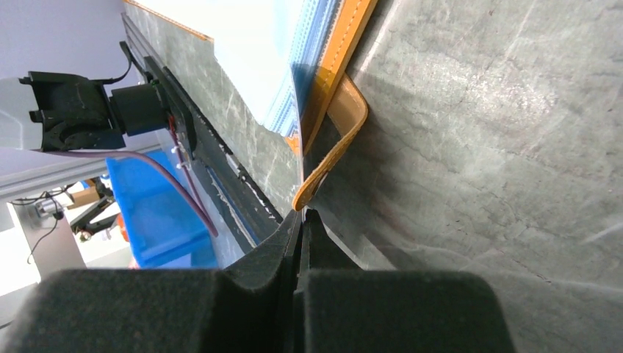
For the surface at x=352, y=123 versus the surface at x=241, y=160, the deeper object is the surface at x=241, y=160.
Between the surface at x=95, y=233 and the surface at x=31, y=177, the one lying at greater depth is the surface at x=95, y=233.
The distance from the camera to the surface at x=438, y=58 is 3.4 inches.
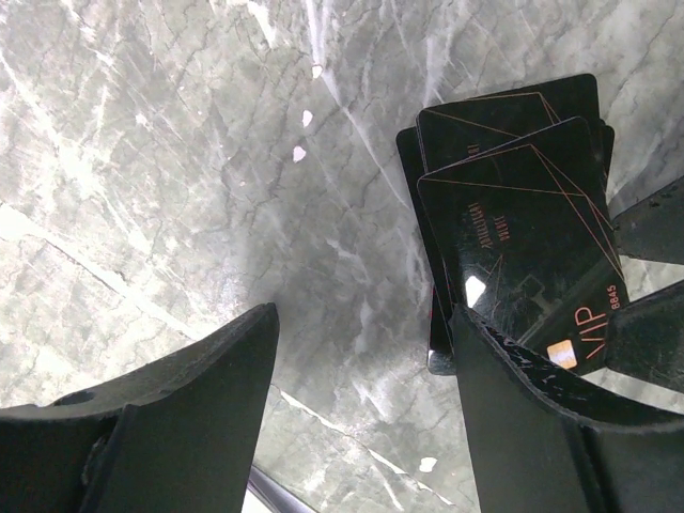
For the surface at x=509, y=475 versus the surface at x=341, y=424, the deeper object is the surface at x=341, y=424.
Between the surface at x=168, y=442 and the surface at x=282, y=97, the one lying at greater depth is the surface at x=282, y=97.
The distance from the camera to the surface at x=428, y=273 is 5.9 inches.
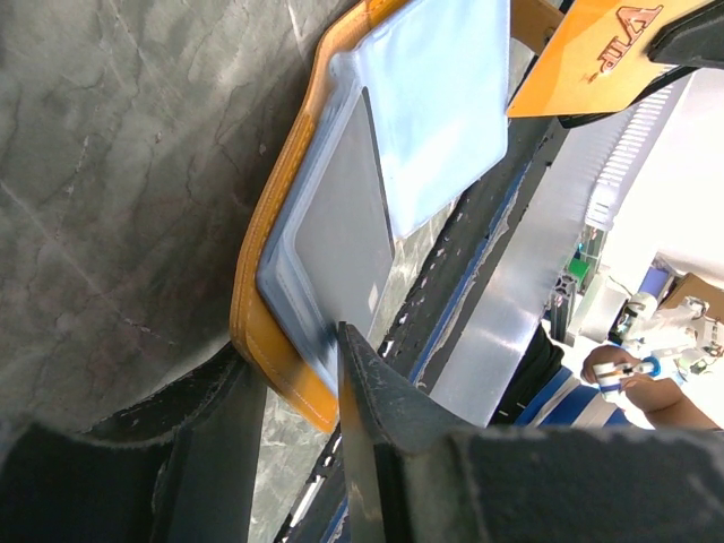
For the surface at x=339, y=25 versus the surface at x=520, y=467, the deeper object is the surface at x=339, y=25.
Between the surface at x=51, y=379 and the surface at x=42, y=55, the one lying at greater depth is the surface at x=51, y=379.
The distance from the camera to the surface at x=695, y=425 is 39.9 inches.
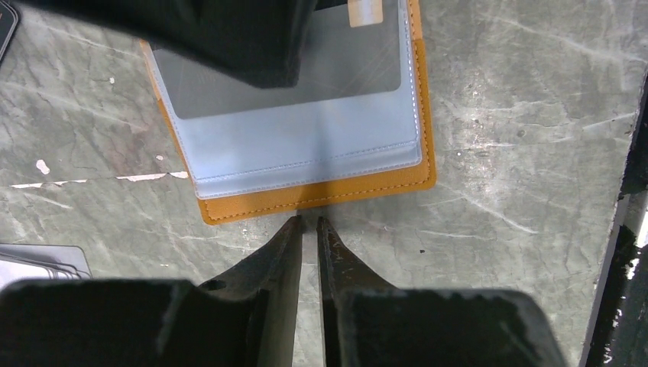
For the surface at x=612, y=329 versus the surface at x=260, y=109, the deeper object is the surface at x=612, y=329.
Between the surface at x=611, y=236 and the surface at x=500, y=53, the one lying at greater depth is the surface at x=611, y=236.
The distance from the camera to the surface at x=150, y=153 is 5.8 inches.
